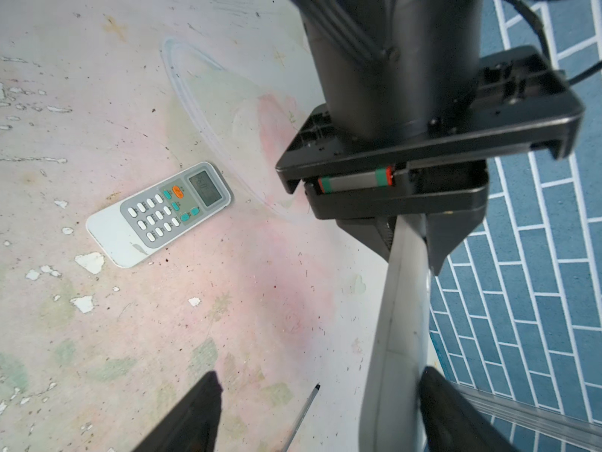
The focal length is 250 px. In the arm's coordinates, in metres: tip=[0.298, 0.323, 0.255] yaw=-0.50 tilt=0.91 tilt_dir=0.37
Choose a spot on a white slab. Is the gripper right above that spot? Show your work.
White slab: pixel (398, 332)
Going straight down, the gripper lands at: (313, 383)
Error right in the image ~ 0.021 m
Error up in the image ~ 0.017 m
Image right, in the arm's axes = (cos(yaw), sin(yaw)) = (cos(-0.50), sin(-0.50)) = (0.878, -0.479)
Image up, in the arm's axes = (-sin(yaw), cos(yaw)) = (0.479, 0.878)
Move = error right * image right + error up * image up = 0.021 * (0.878, -0.479) + 0.017 * (0.479, 0.878) = (0.027, 0.005) m
Target = tip + move = (0.298, 0.323) + (0.027, 0.005) = (0.325, 0.328) m
Length of the move = sqrt(0.027**2 + 0.005**2) = 0.027 m
Lined up (within 0.02 m)? 0.027 >= 0.02, so no
